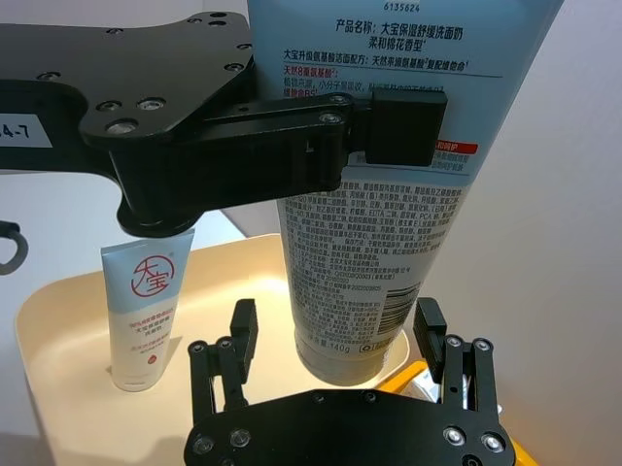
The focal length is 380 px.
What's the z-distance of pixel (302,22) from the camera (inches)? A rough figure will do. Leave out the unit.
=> 3
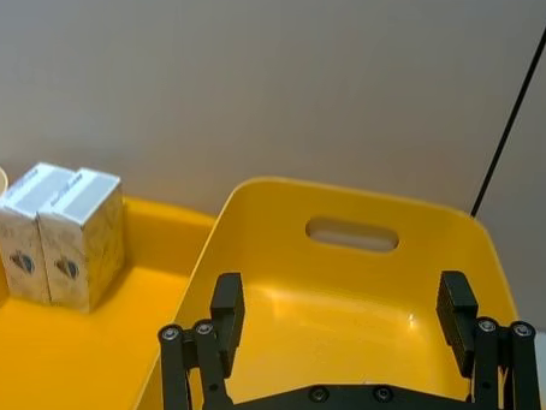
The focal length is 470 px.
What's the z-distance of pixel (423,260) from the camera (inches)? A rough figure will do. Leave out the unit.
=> 16
